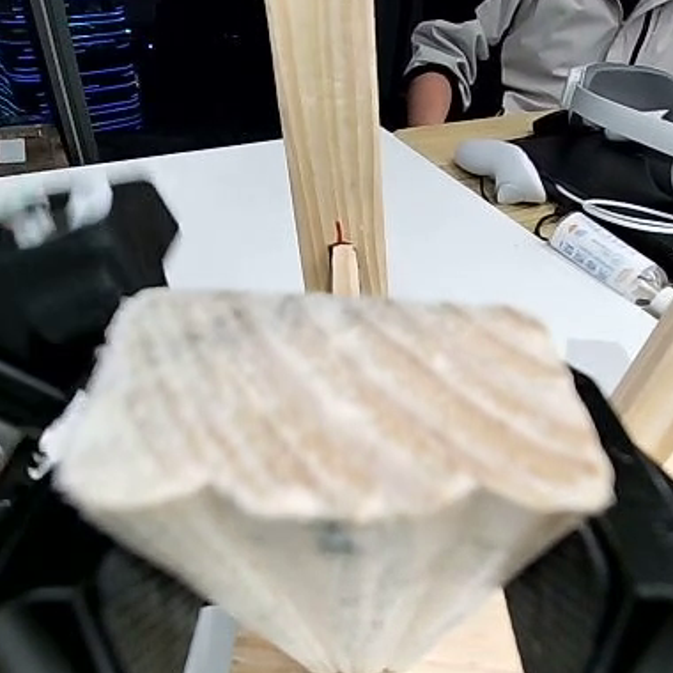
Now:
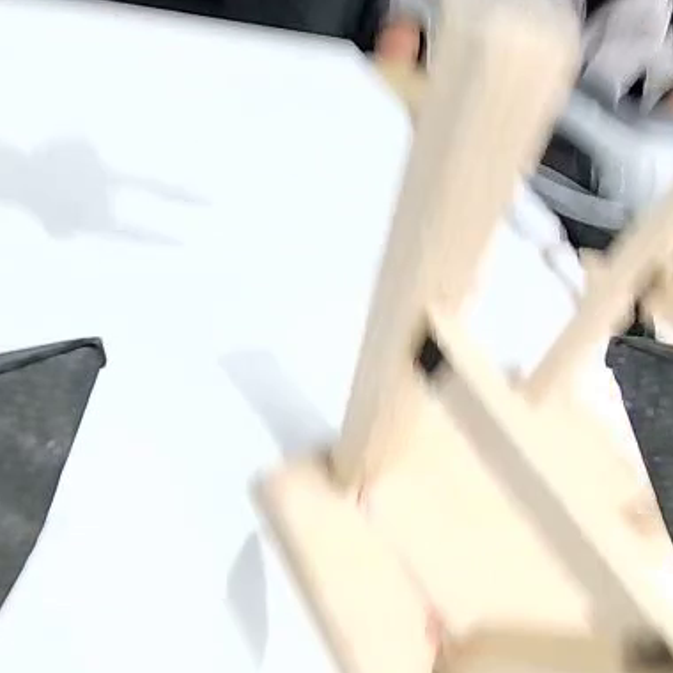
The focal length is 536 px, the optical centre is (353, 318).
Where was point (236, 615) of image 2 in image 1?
out of view
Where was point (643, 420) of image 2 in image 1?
on the gripper
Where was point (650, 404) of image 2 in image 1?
on the gripper
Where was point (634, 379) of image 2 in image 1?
on the gripper
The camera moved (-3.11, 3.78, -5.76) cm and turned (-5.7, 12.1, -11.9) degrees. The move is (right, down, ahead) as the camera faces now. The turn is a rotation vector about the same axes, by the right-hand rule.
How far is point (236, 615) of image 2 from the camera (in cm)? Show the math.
Match in image 1: out of view, so can't triangulate
Depth: about 22.9 cm
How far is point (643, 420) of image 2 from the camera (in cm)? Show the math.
Match in image 1: it moves with the camera, so can't triangulate
Depth: about 8.8 cm
